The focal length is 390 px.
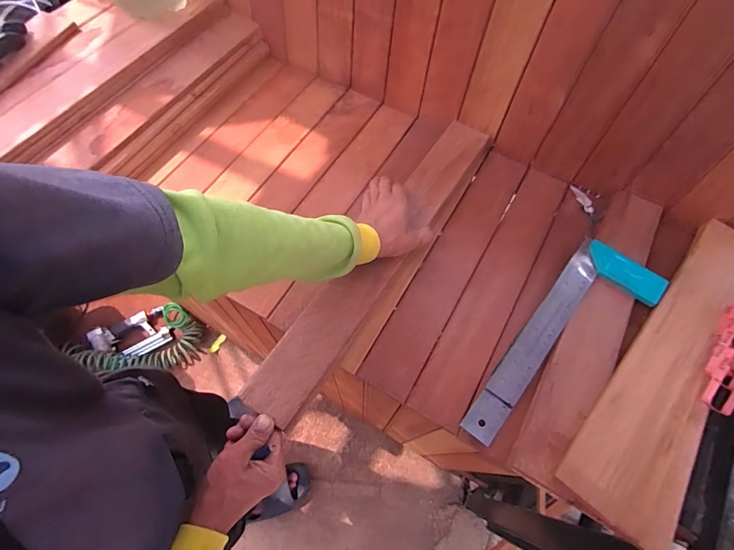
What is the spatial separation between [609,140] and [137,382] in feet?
2.319

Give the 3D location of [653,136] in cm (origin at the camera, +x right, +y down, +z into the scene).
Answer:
(36.8, -17.8, 50.2)

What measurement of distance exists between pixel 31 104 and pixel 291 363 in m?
0.511

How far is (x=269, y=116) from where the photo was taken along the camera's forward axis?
0.652 meters

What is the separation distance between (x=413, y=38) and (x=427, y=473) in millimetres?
1112

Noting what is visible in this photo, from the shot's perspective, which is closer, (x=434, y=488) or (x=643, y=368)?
(x=643, y=368)

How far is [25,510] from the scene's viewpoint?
20.3cm

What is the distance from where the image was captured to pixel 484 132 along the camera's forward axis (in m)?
0.612

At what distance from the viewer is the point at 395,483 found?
1153mm

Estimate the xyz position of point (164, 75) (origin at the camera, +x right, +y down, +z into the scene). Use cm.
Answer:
(-31.6, -31.2, 61.2)

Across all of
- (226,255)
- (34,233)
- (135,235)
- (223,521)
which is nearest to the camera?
(34,233)

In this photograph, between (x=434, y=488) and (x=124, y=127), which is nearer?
(x=124, y=127)

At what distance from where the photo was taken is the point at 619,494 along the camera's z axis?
1.263 ft

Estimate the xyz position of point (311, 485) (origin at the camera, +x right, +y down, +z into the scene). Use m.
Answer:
(-0.165, 0.619, 1.152)

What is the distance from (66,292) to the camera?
0.235 metres

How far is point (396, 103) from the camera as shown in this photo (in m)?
0.662

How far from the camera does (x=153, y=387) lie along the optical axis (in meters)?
0.520

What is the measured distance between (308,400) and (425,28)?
52.3 centimetres

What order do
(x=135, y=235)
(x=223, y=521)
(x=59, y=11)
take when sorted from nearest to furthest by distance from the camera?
(x=135, y=235), (x=223, y=521), (x=59, y=11)

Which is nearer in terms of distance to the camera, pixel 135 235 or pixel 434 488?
pixel 135 235

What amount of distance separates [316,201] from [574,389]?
1.363 ft

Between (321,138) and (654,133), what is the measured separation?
1.519ft

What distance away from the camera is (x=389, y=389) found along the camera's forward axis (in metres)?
0.462
